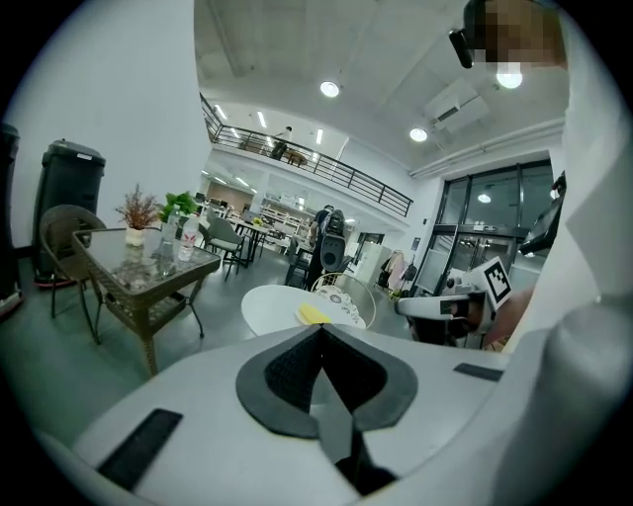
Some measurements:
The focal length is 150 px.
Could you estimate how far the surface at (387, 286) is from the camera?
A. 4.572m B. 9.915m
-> A
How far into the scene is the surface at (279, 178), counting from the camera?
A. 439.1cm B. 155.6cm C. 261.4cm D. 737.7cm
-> A
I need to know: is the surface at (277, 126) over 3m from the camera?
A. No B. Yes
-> B
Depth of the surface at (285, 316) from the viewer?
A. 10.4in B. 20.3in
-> B
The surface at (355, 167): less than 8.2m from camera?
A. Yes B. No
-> A
